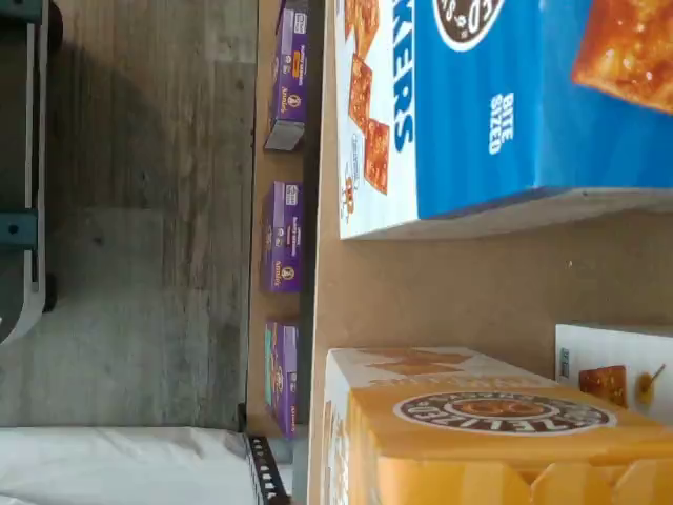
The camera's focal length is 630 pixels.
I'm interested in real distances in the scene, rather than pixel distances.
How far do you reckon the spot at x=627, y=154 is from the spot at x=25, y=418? 40.5 in
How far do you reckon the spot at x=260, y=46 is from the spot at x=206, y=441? 24.2 in
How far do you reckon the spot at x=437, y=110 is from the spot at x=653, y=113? 2.7 in
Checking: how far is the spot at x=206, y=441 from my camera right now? 37.9 in
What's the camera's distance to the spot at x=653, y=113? 5.1 in
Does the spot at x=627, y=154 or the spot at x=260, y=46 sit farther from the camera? the spot at x=260, y=46
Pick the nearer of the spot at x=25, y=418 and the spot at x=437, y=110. the spot at x=437, y=110
